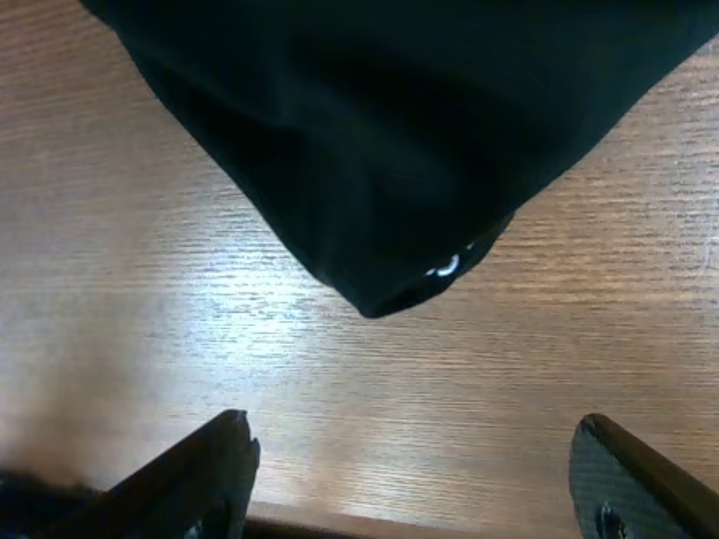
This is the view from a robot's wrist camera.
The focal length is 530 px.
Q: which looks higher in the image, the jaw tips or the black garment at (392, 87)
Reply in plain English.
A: In the image, the black garment at (392, 87) appears higher than the jaw tips.
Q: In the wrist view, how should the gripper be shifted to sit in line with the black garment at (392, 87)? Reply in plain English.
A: The horizontal and vertical correction to target the black garment at (392, 87) is 4 mm left and 55 mm up.
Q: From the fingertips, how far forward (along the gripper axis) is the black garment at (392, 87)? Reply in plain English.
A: The along-axis distance from the fingertips to the black garment at (392, 87) works out to 48 mm.
